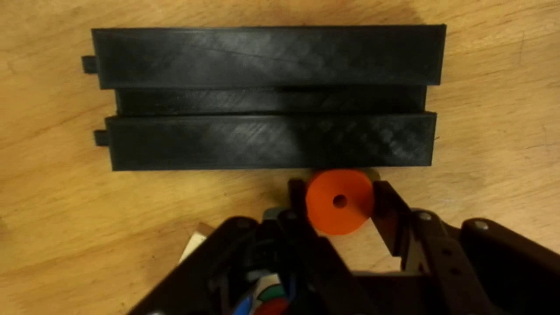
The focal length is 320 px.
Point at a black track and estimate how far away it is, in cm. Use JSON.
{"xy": [271, 98], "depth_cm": 15.3}
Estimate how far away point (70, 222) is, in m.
0.17
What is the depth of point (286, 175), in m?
0.17
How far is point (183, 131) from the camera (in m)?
0.15
